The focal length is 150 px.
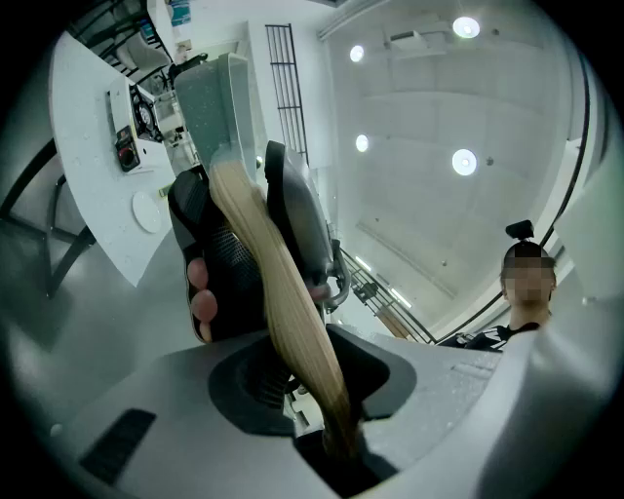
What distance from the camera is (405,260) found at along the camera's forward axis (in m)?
4.529

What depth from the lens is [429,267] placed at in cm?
384.9

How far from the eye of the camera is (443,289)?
11.646ft

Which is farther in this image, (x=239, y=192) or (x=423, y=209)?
(x=423, y=209)

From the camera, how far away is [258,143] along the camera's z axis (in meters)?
3.986

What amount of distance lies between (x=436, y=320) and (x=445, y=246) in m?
2.582

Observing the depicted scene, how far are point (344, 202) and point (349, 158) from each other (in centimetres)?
174.6

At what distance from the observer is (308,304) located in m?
0.080

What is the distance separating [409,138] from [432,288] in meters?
4.488

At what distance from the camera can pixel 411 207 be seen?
380.0 centimetres

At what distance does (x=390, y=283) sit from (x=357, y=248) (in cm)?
205.2

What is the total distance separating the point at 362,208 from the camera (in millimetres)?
5432

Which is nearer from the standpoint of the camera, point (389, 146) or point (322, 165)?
point (389, 146)

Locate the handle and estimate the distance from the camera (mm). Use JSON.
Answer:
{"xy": [284, 302], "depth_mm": 79}

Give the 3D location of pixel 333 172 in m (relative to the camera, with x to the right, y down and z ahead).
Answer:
(0.899, -3.077, 5.256)

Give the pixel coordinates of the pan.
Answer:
[211, 106]

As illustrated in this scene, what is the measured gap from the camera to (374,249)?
554.8 cm

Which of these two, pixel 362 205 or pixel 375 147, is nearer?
pixel 375 147

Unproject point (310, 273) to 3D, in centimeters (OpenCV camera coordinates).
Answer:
(0.0, 1.6, 10.7)
